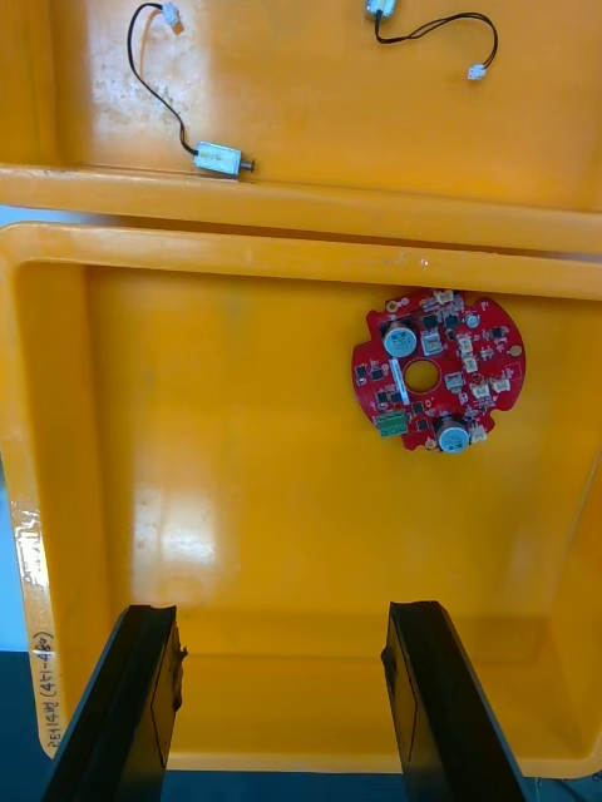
**Question:** Report x, y, z in centimetres for the capacitor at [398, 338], relative to the camera, with axes x right, y up, z backward.
**Answer:** (5.5, 2.5, -24.8)

